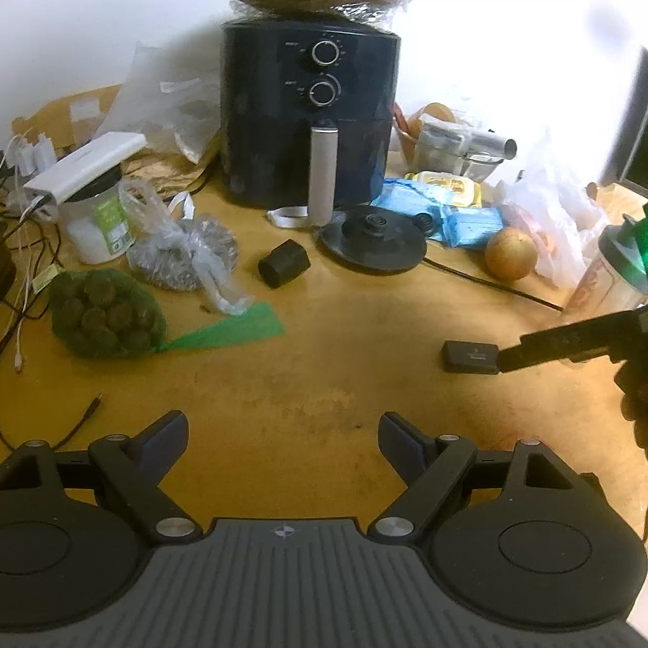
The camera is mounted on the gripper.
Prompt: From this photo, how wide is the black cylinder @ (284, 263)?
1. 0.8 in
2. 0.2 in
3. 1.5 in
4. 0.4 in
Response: 3

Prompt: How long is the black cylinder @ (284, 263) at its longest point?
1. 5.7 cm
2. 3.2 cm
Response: 1

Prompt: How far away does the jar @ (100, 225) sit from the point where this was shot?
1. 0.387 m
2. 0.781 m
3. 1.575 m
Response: 1

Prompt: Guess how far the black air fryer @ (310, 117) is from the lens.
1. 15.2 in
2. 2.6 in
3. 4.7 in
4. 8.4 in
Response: 1

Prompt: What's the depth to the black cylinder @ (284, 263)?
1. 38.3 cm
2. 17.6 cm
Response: 1

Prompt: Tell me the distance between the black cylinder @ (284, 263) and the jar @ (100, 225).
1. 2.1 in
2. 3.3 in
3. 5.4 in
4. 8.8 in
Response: 4

